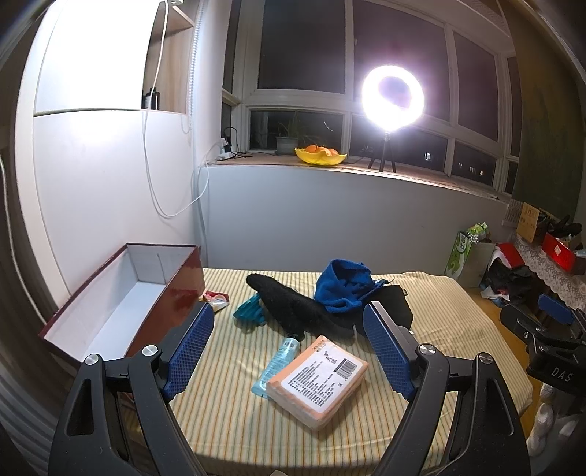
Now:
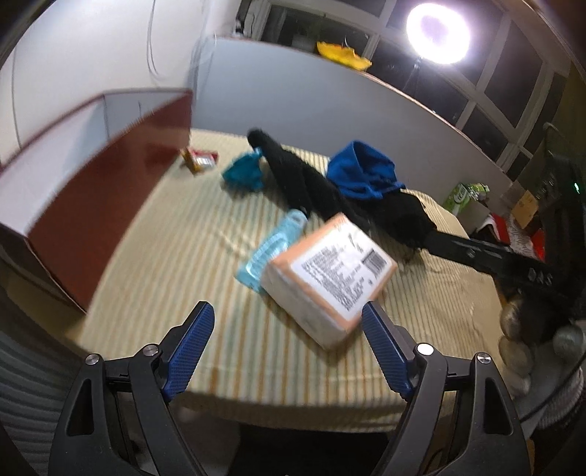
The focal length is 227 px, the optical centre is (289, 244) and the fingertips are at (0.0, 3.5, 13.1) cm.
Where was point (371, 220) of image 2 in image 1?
[353, 327]
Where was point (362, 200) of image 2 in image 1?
[345, 312]
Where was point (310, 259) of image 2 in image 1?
[294, 377]
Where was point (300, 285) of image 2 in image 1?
[287, 395]
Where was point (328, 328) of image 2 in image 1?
[309, 419]
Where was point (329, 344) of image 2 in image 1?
[315, 427]
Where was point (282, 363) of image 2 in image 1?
[286, 441]
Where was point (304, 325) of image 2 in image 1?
[298, 418]
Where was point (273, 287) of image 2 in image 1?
[274, 397]
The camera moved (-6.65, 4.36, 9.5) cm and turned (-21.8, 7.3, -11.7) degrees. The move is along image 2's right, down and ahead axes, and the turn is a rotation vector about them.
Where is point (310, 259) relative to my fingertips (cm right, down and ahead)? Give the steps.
Match in image 1: (294, 377)
Lens distortion: large, but it has little effect on this depth
With the camera's turn undone = (294, 377) rotated by (21.8, -7.3, 11.7) degrees = (250, 275)
Disparity in x = 250 - 310 = -60 px
Pixels from centre = 250 - 289 = -39 px
Depth = (focal length * move right - pixels from centre * move ahead) / disparity = (227 * (-6.65) - (-39) * 9.5) / (-60) = (-1509.55 - (-370.5)) / (-60) = -1139.05 / (-60) = 19.0 cm
Right of the camera = (x - centre x) * depth / focal length = (310 - 289) * 19.0 / 227 = 1.8 cm
Down from the camera = (y - centre y) * depth / focal length = (259 - 244) * 19.0 / 227 = 1.3 cm
From the fingertips = (right, down, depth) - fingertips = (1.8, 1.3, 19.0) - (0.0, 3.5, 13.1) = (1.8, -2.2, 5.9) cm
Would the fingertips close on that exact spot? no
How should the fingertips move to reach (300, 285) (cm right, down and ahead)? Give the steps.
Match in image 1: (287, 395)
Lens distortion: too large to triangulate
Estimated depth: about 16.5 cm
Right of the camera = (x - centre x) * depth / focal length = (300 - 289) * 16.5 / 227 = 0.8 cm
Down from the camera = (y - centre y) * depth / focal length = (285 - 244) * 16.5 / 227 = 3.0 cm
From the fingertips = (right, down, depth) - fingertips = (0.8, 3.0, 16.5) - (0.0, 3.5, 13.1) = (0.8, -0.5, 3.4) cm
Would the fingertips close on that exact spot? no
